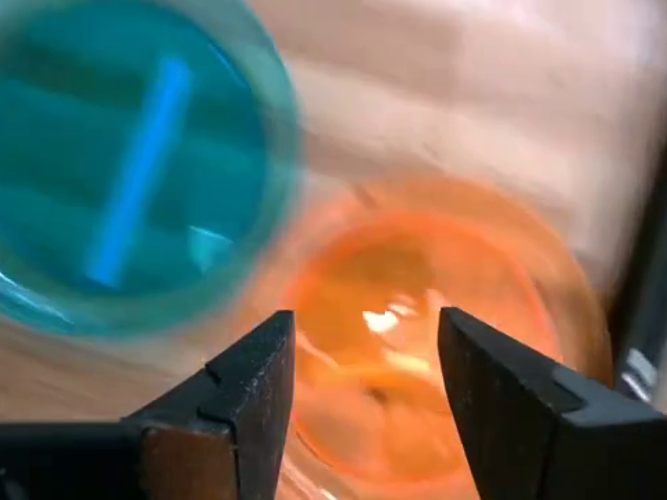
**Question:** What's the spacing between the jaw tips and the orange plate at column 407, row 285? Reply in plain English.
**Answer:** roughly 95 millimetres

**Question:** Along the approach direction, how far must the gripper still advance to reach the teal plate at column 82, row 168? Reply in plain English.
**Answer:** Approx. 94 millimetres.

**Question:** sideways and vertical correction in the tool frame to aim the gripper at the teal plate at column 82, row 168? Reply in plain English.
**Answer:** Move the gripper 115 millimetres left and 21 millimetres up.

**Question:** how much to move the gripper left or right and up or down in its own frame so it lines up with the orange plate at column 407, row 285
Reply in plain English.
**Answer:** It's 24 millimetres right and 30 millimetres down.

